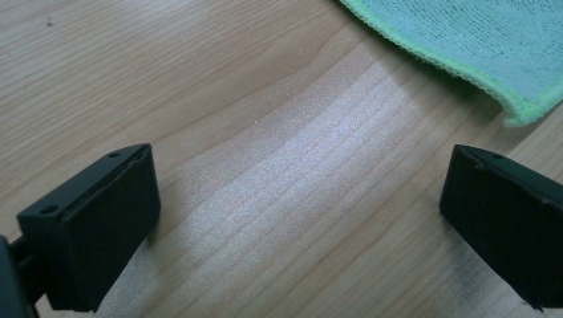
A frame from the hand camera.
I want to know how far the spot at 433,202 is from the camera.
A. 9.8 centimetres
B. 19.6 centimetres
A

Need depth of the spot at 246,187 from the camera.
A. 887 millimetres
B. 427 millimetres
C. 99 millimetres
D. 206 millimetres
C

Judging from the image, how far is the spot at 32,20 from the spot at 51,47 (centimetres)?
2.0 centimetres

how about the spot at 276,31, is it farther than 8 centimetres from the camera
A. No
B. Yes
B

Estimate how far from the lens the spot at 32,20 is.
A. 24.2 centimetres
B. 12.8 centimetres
B

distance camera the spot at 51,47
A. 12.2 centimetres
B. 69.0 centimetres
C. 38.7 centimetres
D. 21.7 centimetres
A

